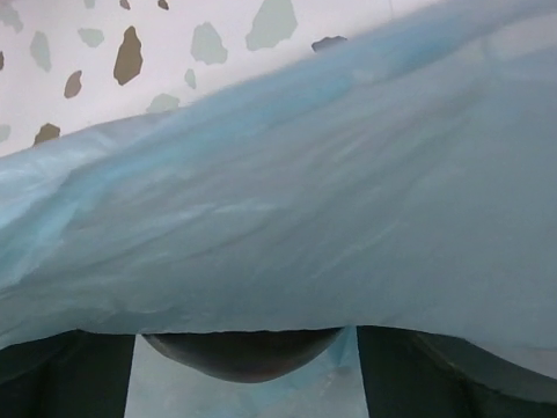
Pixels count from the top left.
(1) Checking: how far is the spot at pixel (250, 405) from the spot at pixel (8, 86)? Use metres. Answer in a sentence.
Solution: The actual distance between the spot at pixel (250, 405) and the spot at pixel (8, 86) is close to 0.194 meters.
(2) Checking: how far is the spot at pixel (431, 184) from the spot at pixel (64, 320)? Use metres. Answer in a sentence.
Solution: The actual distance between the spot at pixel (431, 184) and the spot at pixel (64, 320) is close to 0.125 meters.
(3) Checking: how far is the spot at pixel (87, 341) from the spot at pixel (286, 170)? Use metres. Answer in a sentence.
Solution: The actual distance between the spot at pixel (87, 341) and the spot at pixel (286, 170) is close to 0.095 meters.
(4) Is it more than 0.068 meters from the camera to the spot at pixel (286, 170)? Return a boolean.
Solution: True
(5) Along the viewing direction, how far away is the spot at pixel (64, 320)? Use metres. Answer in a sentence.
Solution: From the lens, the spot at pixel (64, 320) is about 0.112 meters away.
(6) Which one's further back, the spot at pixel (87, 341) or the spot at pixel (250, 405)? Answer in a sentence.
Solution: Of the spot at pixel (87, 341) and the spot at pixel (250, 405), the camera is farther from the spot at pixel (250, 405).
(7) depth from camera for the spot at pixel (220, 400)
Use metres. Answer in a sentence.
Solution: From the viewpoint of this photo, the spot at pixel (220, 400) is 0.194 meters away.
